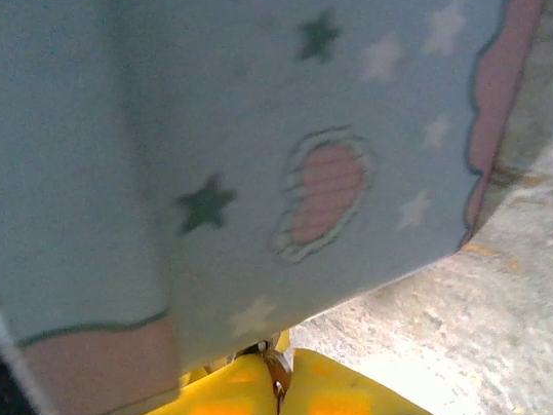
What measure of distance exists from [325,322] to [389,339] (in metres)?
0.033

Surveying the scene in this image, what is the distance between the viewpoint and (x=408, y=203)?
0.064 m

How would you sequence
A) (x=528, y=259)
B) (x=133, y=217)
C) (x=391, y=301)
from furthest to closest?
1. (x=391, y=301)
2. (x=528, y=259)
3. (x=133, y=217)

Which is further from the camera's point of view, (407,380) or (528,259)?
(407,380)

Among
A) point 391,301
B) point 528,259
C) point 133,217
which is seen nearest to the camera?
point 133,217

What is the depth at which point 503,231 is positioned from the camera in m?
0.071

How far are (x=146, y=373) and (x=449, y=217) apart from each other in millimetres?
55

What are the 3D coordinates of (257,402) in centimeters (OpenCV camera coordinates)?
(-0.3, 3.4, 6.8)

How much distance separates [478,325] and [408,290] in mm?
19

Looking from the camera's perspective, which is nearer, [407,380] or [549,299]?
[549,299]

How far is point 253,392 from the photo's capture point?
2.77 inches

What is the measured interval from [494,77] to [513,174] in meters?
0.017

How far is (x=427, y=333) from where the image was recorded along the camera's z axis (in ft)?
0.309

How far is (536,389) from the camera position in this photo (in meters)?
0.072

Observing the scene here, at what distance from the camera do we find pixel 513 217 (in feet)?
0.225

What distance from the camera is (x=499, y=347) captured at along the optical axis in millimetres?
77

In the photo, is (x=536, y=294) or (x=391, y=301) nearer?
(x=536, y=294)

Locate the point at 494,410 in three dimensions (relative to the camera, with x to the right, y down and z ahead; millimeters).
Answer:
(46, 43, 82)

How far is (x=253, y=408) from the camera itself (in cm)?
6.6

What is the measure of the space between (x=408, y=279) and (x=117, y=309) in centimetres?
7.1

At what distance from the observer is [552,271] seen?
0.065 metres

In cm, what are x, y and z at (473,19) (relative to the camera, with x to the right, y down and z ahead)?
(2.6, -2.5, 5.3)
